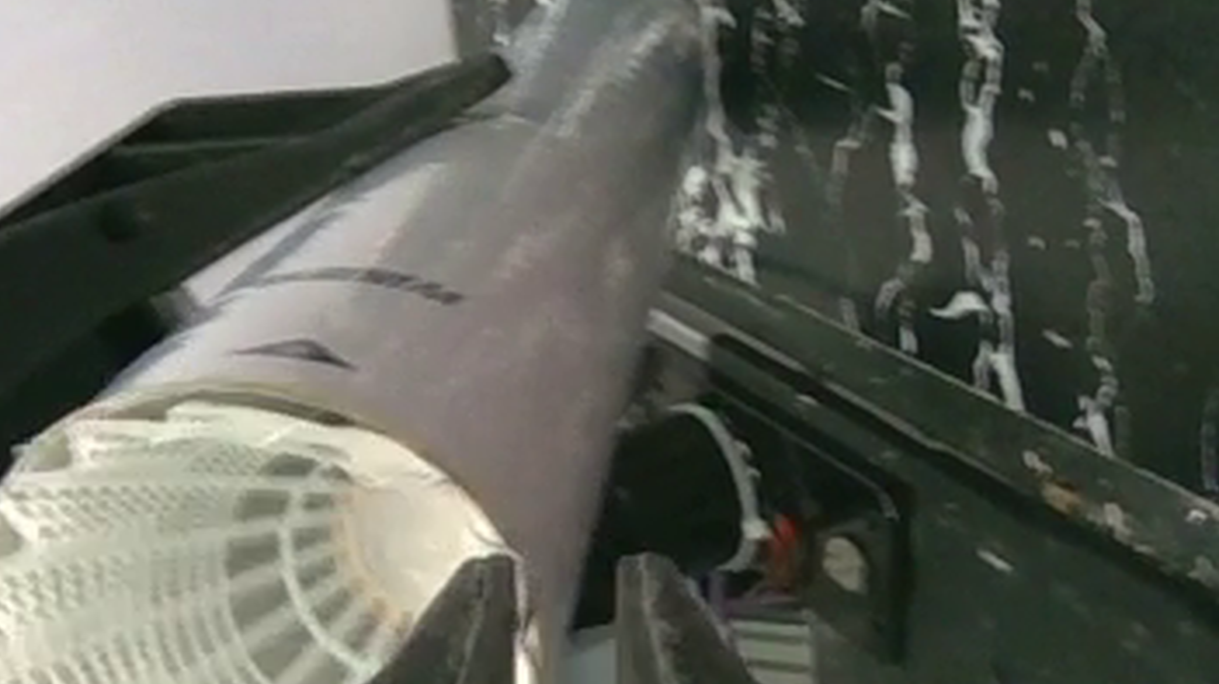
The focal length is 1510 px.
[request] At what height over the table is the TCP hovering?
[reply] Roughly 21.8 cm
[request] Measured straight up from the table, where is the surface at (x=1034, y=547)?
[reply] Roughly 0.0 cm
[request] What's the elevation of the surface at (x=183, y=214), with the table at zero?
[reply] Roughly 22.2 cm
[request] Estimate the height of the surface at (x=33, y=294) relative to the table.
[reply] Roughly 25.1 cm
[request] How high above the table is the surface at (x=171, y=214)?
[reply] Roughly 22.4 cm
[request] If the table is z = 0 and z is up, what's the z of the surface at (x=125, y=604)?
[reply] Roughly 25.6 cm
